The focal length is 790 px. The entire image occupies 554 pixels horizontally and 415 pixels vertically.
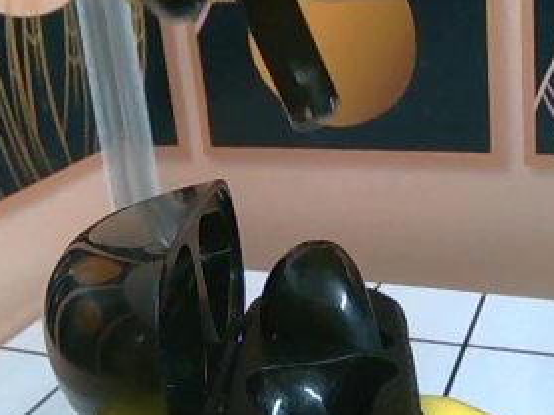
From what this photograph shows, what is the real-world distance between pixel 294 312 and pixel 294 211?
0.770 m

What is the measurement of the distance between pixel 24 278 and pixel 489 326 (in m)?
0.450

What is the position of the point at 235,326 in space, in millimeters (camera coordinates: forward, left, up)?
(90, 5, -13)

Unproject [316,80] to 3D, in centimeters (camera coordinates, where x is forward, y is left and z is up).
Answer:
(8.6, -0.4, 1.4)

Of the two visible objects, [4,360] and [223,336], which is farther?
[4,360]

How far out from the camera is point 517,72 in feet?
2.332

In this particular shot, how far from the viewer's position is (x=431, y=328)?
2.199ft

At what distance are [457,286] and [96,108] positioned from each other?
0.438m

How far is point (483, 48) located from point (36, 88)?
1.445 feet

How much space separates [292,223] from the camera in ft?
2.835

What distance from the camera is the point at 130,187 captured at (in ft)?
2.998

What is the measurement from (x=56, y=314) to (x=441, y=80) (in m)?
0.703

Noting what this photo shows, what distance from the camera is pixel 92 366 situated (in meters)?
0.072

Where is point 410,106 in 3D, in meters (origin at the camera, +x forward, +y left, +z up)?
(0.764, -0.131, 0.100)

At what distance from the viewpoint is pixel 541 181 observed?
2.412 ft

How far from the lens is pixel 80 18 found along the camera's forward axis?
84.3 cm

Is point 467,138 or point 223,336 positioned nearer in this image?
point 223,336

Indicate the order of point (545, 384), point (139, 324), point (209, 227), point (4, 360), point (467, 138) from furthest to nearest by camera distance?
point (467, 138)
point (4, 360)
point (545, 384)
point (209, 227)
point (139, 324)

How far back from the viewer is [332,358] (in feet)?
0.276

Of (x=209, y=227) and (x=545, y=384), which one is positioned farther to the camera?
(x=545, y=384)

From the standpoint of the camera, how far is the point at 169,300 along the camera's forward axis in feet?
0.239

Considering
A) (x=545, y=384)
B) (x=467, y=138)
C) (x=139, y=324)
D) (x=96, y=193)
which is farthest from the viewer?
(x=96, y=193)

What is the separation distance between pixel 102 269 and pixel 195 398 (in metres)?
0.015
